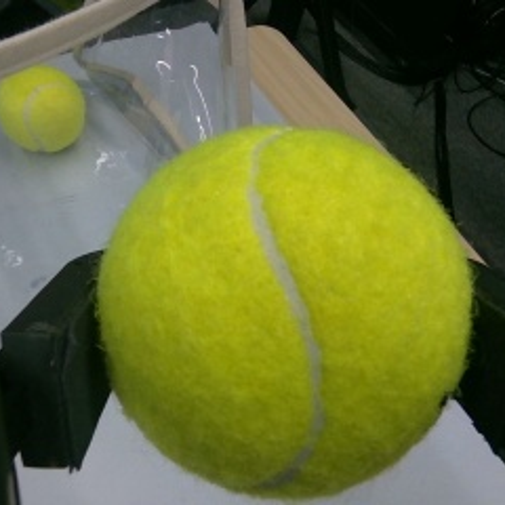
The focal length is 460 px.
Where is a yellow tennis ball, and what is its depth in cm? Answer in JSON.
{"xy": [285, 285], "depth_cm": 6.2}
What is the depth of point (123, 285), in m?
0.071
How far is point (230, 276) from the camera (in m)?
0.063
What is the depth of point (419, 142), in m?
1.411
